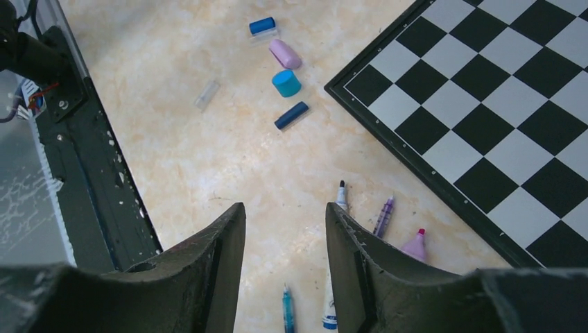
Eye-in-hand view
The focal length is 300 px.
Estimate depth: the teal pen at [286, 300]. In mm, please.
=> 296
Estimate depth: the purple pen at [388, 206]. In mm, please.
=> 286
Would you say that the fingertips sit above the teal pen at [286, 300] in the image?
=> yes
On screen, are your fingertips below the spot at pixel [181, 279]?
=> no
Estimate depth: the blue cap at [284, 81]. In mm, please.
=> 329
